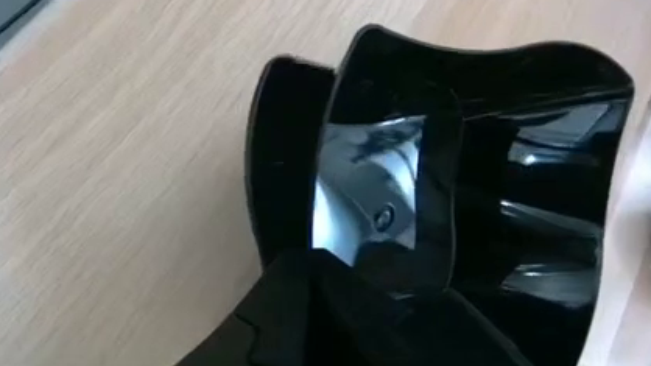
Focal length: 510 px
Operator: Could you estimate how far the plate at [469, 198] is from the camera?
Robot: Its depth is about 14.3 centimetres.
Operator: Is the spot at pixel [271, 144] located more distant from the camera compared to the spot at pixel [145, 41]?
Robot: No.
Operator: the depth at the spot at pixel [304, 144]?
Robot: 11.3 centimetres or so.
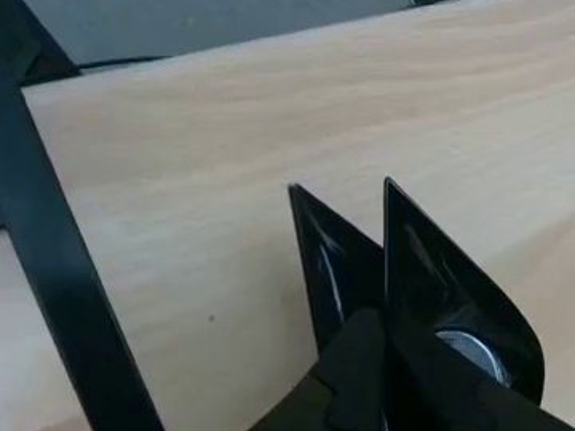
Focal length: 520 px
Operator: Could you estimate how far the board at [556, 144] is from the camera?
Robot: Its depth is about 18.6 centimetres.
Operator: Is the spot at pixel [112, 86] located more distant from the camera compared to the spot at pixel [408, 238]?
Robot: Yes.
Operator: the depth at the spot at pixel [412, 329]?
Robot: 9.2 centimetres or so.
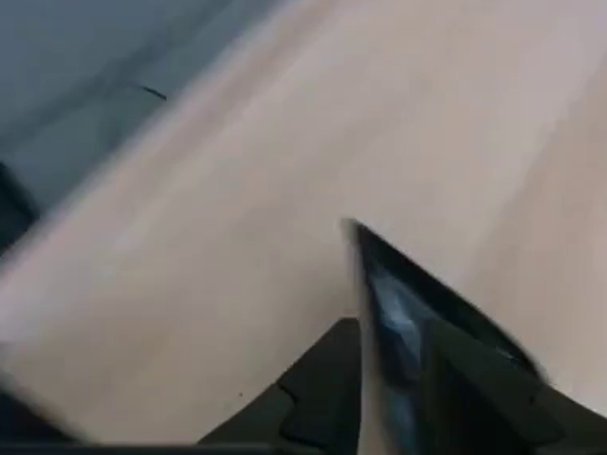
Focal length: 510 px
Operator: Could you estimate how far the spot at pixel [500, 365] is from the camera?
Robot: Its depth is about 7.8 centimetres.
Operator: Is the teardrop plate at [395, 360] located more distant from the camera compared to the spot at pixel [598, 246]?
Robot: No.
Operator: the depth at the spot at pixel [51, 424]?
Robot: 11.4 centimetres or so.
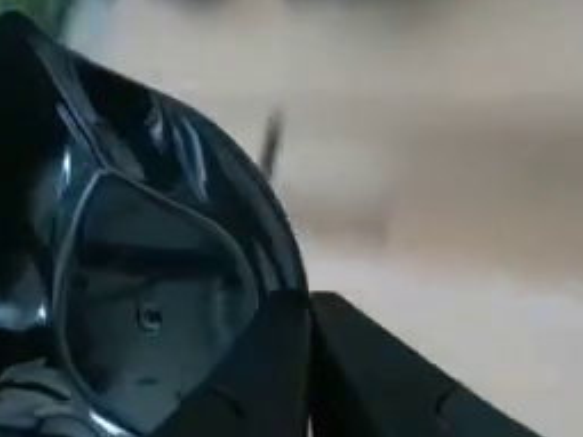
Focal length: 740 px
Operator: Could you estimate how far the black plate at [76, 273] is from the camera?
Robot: Its depth is about 12.5 centimetres.
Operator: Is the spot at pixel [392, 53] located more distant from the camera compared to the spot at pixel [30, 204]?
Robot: Yes.
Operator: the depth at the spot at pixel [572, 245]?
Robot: 36.6 centimetres or so.
